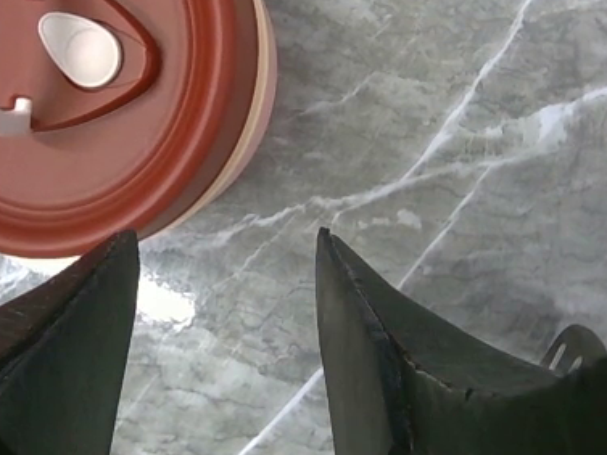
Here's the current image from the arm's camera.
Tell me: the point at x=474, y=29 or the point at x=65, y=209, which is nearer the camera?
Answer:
The point at x=65, y=209 is closer to the camera.
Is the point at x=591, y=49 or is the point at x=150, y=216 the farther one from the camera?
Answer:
Farther: the point at x=591, y=49
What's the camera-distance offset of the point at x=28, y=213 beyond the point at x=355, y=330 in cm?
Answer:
7.6 centimetres more distance.
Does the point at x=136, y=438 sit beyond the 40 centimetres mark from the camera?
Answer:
Nope
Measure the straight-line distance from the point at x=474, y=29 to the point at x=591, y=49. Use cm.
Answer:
I'd say 3.8 centimetres.
